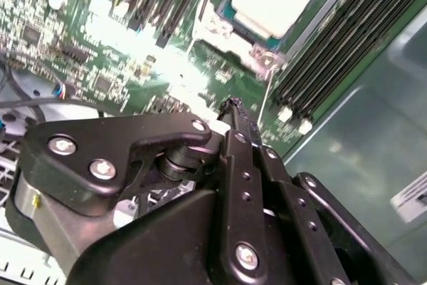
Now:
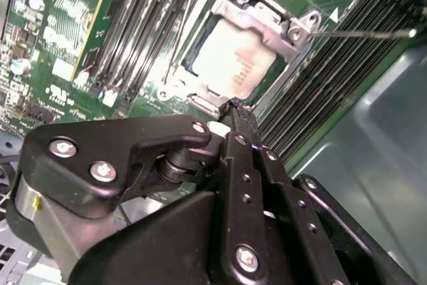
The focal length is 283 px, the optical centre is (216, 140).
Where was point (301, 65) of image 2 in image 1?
[337, 3]
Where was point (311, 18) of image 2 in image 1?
out of view
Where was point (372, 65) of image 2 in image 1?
[409, 1]
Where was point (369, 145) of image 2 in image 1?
[407, 78]
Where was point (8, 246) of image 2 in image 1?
hidden
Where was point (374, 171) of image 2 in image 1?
[415, 99]
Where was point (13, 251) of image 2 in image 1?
hidden
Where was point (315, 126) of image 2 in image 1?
[347, 70]
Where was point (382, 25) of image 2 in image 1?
out of view
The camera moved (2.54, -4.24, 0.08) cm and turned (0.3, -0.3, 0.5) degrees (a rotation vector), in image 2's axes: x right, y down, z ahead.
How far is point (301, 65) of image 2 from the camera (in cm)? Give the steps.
In image 1: (337, 3)
Lens distortion: small
Corrected for the turn = (337, 3) rotated by (-0.3, 0.3, -0.5) degrees = (337, 3)
Shift in y = 3 − 65 = -62 px
Pixels from centre = 3 − 140 = -137 px
Depth = (focal length × move down − pixels from centre × move ahead) / shift = (283 × (-4.24) − (-137) × 0.08) / (-62) = (-1199.92 − (-10.96)) / (-62) = -1188.96 / (-62) = 19.2 cm
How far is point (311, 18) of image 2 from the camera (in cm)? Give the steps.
In image 1: out of view, so can't triangulate
Estimated depth ≈ 17.5 cm
